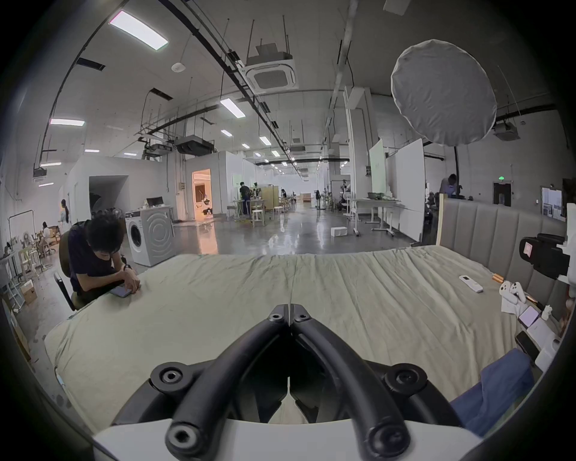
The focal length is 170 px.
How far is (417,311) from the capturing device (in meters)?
0.412

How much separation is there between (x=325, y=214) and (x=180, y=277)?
580.3 centimetres

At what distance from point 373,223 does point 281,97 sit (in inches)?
223.93

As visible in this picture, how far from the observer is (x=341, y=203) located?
6.642 meters

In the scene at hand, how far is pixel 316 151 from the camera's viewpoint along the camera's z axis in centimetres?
738.4

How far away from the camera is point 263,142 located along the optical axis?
23.884ft

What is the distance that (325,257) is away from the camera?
3.189 feet

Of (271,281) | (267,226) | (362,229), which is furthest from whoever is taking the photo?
(267,226)

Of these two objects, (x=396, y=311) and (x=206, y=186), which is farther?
(x=206, y=186)

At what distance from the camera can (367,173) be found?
5.278 metres

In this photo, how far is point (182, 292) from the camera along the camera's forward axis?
605mm

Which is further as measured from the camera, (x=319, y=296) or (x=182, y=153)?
(x=182, y=153)

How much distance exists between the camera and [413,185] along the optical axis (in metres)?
2.412

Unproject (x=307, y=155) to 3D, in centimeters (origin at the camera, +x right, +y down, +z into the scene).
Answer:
(90.5, -356.0, 744.6)

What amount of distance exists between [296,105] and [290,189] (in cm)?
365.8

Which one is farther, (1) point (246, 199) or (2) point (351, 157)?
(1) point (246, 199)

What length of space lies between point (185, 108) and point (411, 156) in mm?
6832

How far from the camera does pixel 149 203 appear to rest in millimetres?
5239

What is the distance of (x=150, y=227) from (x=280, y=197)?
18.239 ft

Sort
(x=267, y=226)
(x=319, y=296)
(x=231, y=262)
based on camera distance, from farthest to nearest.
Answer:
(x=267, y=226), (x=231, y=262), (x=319, y=296)

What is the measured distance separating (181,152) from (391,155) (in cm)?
734.7

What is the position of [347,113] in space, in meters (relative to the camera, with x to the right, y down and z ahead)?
(2.223, -4.392, 5.156)

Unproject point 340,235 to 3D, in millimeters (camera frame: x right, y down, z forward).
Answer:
(1021, 76, 3272)
